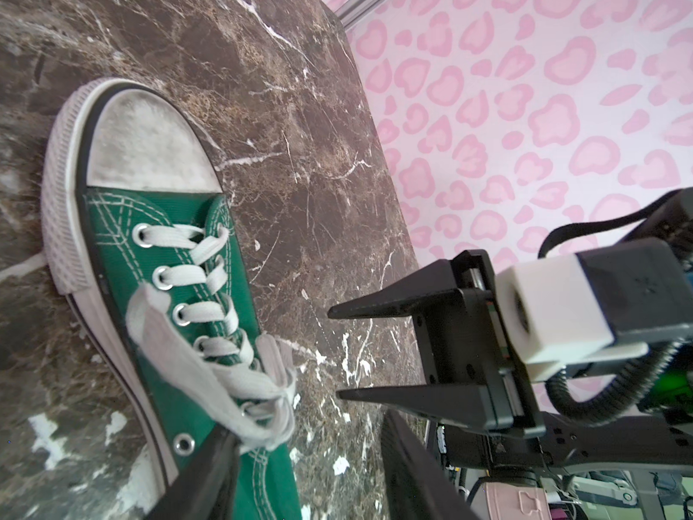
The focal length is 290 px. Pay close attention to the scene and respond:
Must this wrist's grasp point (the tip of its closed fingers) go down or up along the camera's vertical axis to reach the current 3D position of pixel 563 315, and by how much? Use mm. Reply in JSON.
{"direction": "up", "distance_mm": 33}

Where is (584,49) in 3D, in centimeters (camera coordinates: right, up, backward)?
(41.8, 35.2, -58.2)

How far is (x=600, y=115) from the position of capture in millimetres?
603

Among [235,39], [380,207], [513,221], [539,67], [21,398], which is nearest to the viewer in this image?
[21,398]

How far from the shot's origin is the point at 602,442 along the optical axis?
1.291ft

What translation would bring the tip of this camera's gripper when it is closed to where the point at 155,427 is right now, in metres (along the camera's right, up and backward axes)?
(-0.069, -0.017, -0.022)

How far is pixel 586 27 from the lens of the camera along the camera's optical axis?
57.3 centimetres

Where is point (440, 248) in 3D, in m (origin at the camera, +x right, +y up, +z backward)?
(0.225, 0.026, -0.760)

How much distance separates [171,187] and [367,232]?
1.172 feet

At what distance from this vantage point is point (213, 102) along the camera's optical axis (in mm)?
221

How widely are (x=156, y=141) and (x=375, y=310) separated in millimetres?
160

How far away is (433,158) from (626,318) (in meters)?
0.658

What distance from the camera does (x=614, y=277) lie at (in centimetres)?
11.0

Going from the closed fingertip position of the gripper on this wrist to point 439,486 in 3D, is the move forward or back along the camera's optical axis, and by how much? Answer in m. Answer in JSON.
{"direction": "back", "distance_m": 0.027}

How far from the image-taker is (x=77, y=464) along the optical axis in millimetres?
104

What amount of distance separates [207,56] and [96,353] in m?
0.225

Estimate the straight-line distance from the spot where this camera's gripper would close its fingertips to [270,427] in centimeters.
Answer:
2.8

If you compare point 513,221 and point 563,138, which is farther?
point 513,221

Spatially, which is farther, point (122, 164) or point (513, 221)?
point (513, 221)

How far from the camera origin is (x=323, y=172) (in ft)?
1.219

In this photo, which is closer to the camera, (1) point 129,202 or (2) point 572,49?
(1) point 129,202

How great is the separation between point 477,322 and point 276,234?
0.166 meters

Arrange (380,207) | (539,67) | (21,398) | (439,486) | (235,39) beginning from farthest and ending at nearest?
1. (539,67)
2. (380,207)
3. (235,39)
4. (21,398)
5. (439,486)

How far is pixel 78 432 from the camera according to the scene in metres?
0.106

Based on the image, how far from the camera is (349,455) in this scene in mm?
278

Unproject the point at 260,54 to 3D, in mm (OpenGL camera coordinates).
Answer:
(-94, 206, -301)

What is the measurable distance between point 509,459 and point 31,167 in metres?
0.560
